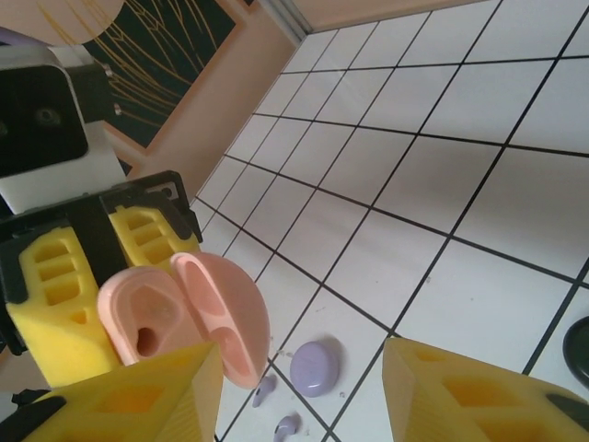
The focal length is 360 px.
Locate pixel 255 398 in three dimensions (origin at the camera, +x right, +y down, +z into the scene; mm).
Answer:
(-40, 180, 376)

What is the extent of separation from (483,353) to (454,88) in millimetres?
288

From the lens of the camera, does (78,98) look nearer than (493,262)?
Yes

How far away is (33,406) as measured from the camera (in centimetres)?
6.2

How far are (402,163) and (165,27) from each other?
0.53m

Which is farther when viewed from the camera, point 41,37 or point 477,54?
point 41,37

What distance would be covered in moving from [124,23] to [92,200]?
1.975 feet

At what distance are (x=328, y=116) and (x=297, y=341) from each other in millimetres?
332

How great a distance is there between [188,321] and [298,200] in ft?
1.27

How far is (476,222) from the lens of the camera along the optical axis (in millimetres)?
316

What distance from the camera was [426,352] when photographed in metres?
0.08

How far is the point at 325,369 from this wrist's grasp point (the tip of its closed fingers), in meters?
0.25

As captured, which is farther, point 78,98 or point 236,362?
point 78,98

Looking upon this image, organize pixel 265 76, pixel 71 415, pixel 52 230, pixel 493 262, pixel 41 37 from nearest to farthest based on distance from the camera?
pixel 71 415 → pixel 52 230 → pixel 493 262 → pixel 41 37 → pixel 265 76

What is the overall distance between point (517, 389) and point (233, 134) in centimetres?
72.9

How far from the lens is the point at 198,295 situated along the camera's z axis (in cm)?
11.4

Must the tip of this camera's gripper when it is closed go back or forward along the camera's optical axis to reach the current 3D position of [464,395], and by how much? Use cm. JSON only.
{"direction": "back", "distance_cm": 2.3}

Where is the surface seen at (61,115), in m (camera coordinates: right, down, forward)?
(-0.093, -0.044, 0.144)

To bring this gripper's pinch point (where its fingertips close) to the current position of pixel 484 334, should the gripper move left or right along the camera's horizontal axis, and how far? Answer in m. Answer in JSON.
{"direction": "right", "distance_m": 0.140}

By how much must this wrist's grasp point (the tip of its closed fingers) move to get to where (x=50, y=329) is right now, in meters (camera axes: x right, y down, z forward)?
(-0.077, -0.003, 0.017)

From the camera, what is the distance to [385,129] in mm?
450

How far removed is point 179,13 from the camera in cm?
66.3

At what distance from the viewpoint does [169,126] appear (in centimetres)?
71.1

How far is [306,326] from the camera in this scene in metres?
0.38

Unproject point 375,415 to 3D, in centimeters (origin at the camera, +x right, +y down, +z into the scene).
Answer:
(6.6, 15.4, 29.2)

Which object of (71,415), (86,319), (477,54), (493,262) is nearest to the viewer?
(71,415)

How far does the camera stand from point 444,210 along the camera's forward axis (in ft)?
1.12
